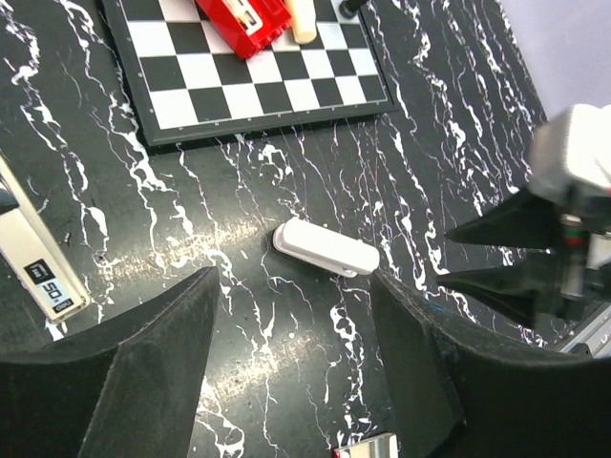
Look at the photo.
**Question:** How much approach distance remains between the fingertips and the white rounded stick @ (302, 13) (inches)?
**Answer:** 14.2 in

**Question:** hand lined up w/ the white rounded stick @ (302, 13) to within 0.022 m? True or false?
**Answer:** False

